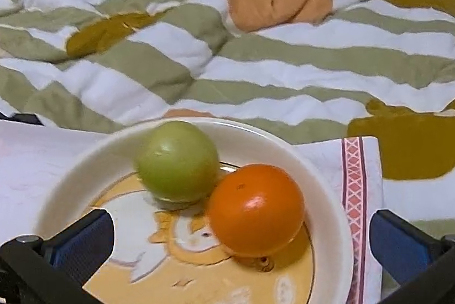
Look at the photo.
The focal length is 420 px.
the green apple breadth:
54 mm
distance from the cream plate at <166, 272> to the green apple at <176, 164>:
70 mm
